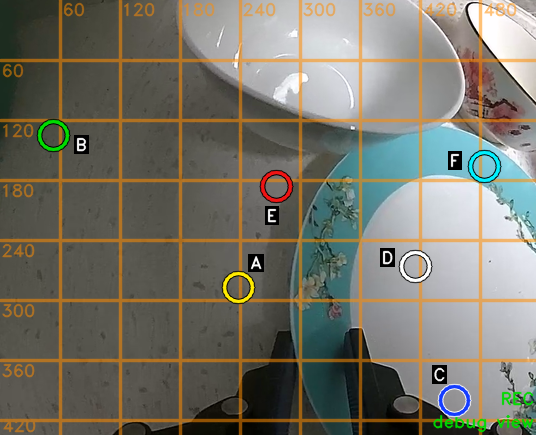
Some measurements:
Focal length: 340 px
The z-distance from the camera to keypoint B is 141 millimetres.
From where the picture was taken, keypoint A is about 129 millimetres away.
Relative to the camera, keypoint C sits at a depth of 120 millimetres.
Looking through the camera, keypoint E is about 149 millimetres away.
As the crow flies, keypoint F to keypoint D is 91 millimetres.
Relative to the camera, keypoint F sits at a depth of 176 millimetres.
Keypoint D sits 145 millimetres from the camera.
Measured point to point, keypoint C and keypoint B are 231 millimetres apart.
